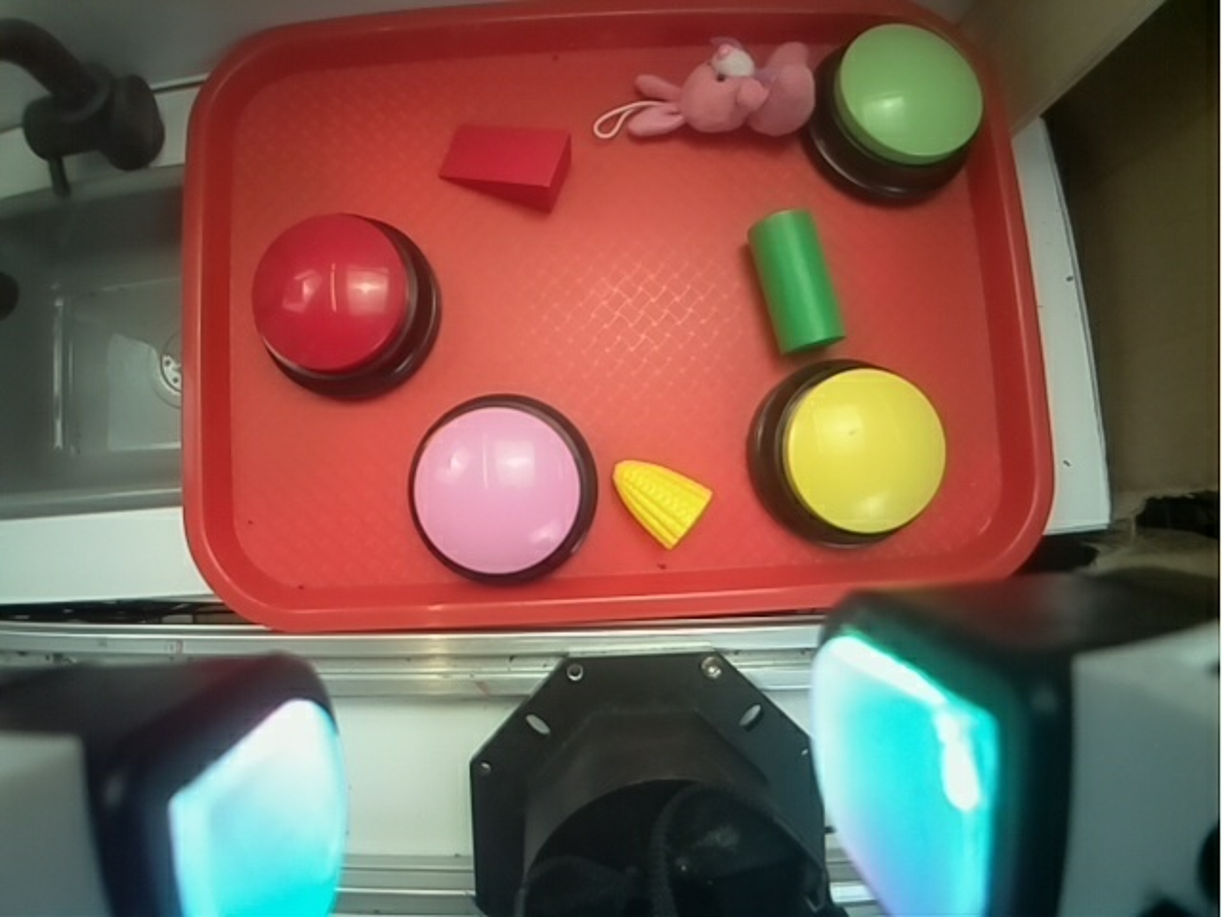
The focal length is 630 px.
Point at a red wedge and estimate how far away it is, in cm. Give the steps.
Location: (506, 161)
Opposite edges: (495, 195), (516, 129)
Apparent span = √((516 − 495)² + (195 − 129)²) = 69 px
Actual span ≈ 3.2 cm
Distance = focal length × actual span ÷ apparent span = 630 × 3.2 ÷ 69 = 29.2 cm
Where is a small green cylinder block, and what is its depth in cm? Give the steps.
Location: (793, 281)
Opposite edges: (775, 215), (814, 346)
Apparent span = √((814 − 775)² + (346 − 215)²) = 137 px
Actual span ≈ 6.2 cm
Distance = focal length × actual span ÷ apparent span = 630 × 6.2 ÷ 137 = 28.5 cm
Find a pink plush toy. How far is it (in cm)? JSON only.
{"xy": [726, 94], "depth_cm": 28.2}
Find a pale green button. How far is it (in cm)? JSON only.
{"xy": [902, 102], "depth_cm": 27.6}
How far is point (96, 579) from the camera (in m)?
0.296
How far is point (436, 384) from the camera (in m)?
0.301
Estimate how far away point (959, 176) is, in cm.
30.7
